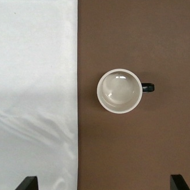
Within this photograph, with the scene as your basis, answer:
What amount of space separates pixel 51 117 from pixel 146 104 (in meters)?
0.238

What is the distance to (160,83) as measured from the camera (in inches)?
20.98

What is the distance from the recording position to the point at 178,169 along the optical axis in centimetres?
55.6

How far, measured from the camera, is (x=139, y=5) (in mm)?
514

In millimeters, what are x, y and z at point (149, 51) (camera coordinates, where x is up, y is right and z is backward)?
(104, 130, -526)

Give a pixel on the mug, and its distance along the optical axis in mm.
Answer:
(119, 90), 544 mm

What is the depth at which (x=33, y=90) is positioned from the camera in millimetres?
568

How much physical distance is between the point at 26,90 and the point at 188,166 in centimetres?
45.3

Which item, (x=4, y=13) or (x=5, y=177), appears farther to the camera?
(x=5, y=177)

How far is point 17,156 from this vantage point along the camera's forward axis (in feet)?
1.954

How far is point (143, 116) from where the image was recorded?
21.59 inches

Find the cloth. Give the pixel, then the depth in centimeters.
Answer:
(3, 102), 58.0 centimeters

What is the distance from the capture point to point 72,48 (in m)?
0.544

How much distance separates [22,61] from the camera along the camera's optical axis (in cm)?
56.1

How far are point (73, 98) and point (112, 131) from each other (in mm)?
128

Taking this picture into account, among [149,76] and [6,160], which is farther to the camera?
[6,160]

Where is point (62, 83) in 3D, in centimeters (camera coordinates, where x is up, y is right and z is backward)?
(2.7, -7.8, -55.8)

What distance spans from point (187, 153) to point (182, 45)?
271mm

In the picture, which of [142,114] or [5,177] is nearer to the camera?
[142,114]
